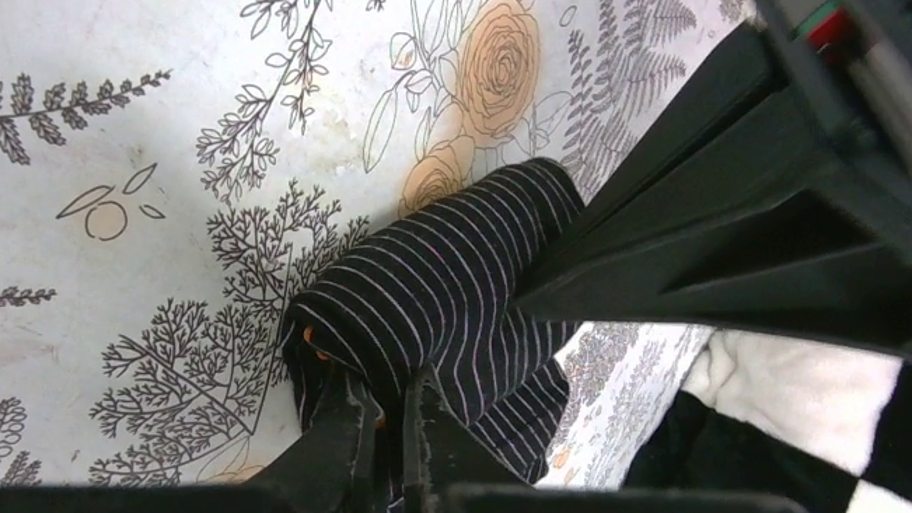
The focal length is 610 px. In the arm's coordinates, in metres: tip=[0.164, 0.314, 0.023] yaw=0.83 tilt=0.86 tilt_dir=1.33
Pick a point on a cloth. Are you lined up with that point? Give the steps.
Cloth: at (405, 307)
Going straight down, the gripper lands at: (334, 339)
Error right in the image ~ -0.002 m
Error up in the image ~ 0.021 m
Image right, in the arm's axes = (cos(yaw), sin(yaw)) = (cos(0.83), sin(0.83)) = (0.675, 0.738)
Image up, in the arm's axes = (-sin(yaw), cos(yaw)) = (-0.738, 0.675)
Move = error right * image right + error up * image up = -0.002 * (0.675, 0.738) + 0.021 * (-0.738, 0.675) = (-0.017, 0.013) m
Goal = tip + move = (0.164, 0.314) + (-0.017, 0.013) = (0.147, 0.327) m
Length of the move = sqrt((-0.017)**2 + 0.013**2) = 0.021 m
Lined up (within 0.02 m)? 0.021 >= 0.02, so no
